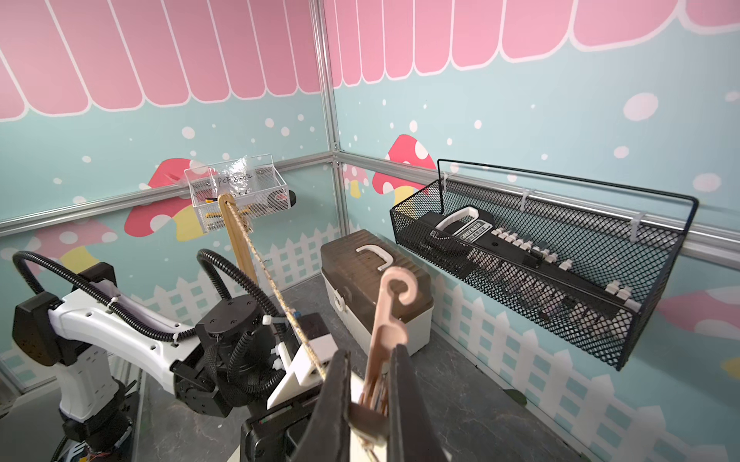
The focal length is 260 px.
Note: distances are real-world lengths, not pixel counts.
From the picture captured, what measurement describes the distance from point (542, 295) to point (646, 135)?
23.5 cm

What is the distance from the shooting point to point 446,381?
619 millimetres

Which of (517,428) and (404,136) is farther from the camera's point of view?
(404,136)

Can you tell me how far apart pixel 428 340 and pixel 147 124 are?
3.003 feet

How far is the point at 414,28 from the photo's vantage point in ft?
1.905

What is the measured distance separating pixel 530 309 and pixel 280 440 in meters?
0.323

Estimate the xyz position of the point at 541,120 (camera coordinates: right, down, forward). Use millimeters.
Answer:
(292, -159, 426)

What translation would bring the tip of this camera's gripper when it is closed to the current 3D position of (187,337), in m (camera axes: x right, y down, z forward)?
(-0.233, 0.089, 0.245)

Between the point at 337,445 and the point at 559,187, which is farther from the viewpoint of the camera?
the point at 559,187

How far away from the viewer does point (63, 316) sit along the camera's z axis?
13.20 inches

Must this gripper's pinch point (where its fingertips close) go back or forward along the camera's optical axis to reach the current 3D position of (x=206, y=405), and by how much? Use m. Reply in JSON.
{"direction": "forward", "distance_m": 0.210}

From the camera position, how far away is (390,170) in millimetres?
720

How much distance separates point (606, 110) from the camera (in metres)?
0.358

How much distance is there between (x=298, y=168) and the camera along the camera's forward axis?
3.063 ft

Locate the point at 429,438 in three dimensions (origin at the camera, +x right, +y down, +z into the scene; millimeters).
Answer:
(16, 50, 64)

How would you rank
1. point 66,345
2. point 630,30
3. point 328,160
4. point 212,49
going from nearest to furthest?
point 630,30, point 66,345, point 212,49, point 328,160

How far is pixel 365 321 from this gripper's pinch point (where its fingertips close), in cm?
53.7

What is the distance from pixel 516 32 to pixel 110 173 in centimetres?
95.3

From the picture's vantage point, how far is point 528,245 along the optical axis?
1.347 feet

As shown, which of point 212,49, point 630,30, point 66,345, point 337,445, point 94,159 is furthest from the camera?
point 212,49

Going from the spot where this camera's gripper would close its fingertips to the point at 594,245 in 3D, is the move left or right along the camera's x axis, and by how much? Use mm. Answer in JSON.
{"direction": "right", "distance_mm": 336}

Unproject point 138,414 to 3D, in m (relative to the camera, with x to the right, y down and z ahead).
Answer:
(-0.530, 0.419, 0.608)

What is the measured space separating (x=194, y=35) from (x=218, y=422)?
35.45 inches

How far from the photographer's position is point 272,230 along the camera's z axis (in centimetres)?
95.8

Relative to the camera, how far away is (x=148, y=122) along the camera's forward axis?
68.2 cm

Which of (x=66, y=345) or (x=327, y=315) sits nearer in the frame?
(x=66, y=345)

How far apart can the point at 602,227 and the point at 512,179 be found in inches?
6.24
